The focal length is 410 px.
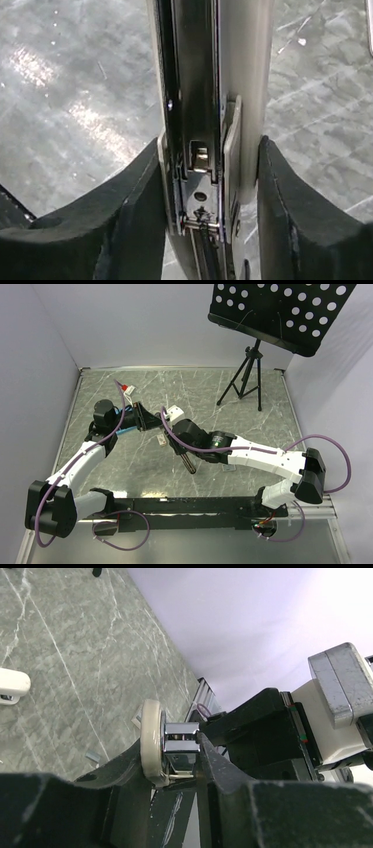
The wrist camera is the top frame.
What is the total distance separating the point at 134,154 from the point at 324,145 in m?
0.157

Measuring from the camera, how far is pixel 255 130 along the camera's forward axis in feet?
0.452

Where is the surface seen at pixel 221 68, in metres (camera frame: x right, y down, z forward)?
(0.009, -0.019, 0.106)

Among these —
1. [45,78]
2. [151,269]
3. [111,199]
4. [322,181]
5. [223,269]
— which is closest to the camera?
[111,199]

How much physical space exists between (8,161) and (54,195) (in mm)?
49

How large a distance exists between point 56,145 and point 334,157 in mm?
231

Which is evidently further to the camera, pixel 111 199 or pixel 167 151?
pixel 167 151

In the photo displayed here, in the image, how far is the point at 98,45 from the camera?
1.141 ft

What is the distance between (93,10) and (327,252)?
1.114 ft

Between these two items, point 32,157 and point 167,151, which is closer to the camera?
point 167,151

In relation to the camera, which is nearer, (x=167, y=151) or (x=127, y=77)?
(x=167, y=151)

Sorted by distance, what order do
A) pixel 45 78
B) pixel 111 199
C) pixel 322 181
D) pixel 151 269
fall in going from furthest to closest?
1. pixel 45 78
2. pixel 322 181
3. pixel 151 269
4. pixel 111 199

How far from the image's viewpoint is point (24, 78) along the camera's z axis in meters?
0.357

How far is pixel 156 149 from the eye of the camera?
13.2 cm

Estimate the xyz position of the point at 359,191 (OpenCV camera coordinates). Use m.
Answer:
(0.142, 0.042, 0.329)

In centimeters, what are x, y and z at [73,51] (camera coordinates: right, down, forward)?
(-9.4, -7.5, 35.0)

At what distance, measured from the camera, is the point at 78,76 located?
351 millimetres

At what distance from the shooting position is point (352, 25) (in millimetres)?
322

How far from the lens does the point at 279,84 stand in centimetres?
33.2

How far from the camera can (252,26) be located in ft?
0.369

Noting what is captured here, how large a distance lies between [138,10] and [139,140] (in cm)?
10.8

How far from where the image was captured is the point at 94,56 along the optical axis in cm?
34.9

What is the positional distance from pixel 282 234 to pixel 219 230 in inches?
2.89
